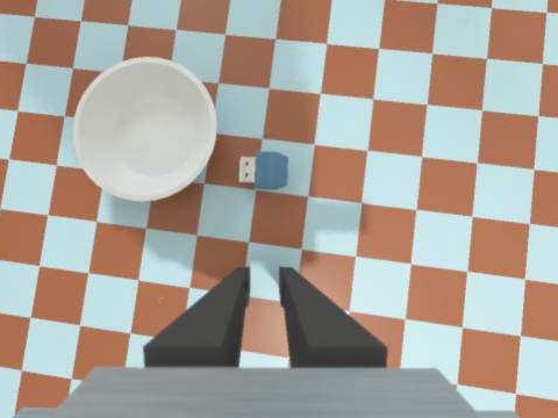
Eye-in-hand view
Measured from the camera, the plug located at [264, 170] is 0.15 metres away.
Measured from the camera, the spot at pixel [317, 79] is 0.16 metres away.
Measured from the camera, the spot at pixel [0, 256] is 0.15 metres away.
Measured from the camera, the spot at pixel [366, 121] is 0.16 metres away.
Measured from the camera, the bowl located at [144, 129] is 0.15 metres away.
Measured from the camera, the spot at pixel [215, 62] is 0.16 metres away.
